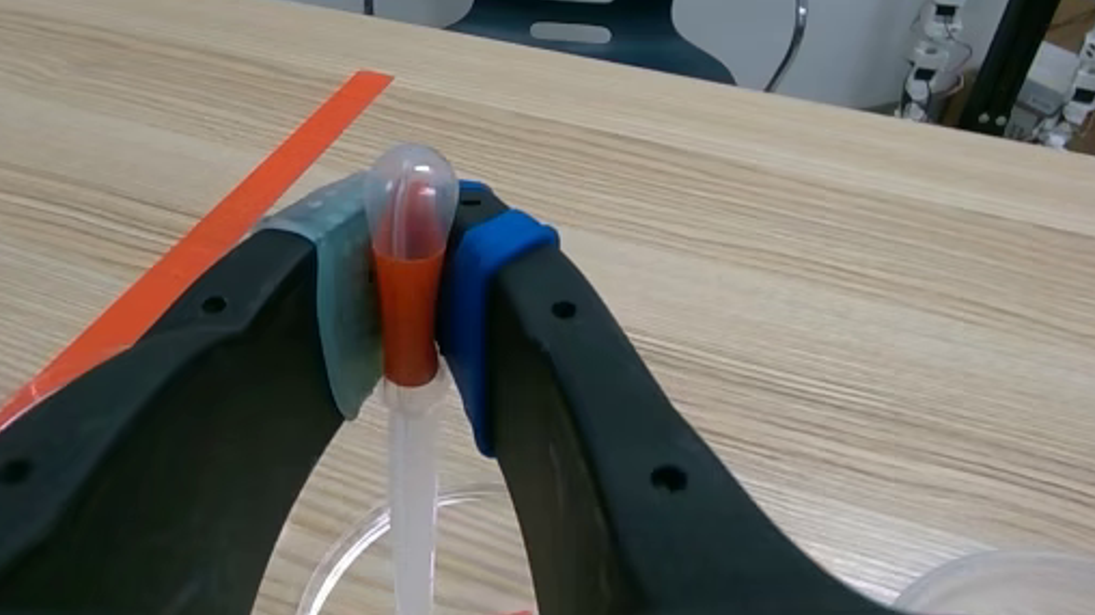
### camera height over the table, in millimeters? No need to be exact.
The lens's height over the table is 208 millimeters.

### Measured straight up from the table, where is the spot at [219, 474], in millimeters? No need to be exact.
Relative to the table, the height of the spot at [219, 474] is 137 millimeters.

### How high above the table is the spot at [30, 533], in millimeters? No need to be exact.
Relative to the table, the height of the spot at [30, 533] is 154 millimeters.

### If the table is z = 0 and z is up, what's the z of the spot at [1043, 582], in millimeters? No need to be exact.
The spot at [1043, 582] is 0 millimeters above the table.

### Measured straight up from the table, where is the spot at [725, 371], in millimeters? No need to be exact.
Relative to the table, the height of the spot at [725, 371] is 0 millimeters.

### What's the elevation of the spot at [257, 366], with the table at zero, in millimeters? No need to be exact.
Relative to the table, the height of the spot at [257, 366] is 142 millimeters.

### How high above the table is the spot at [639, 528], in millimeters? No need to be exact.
Measured up from the table, the spot at [639, 528] is at 154 millimeters.

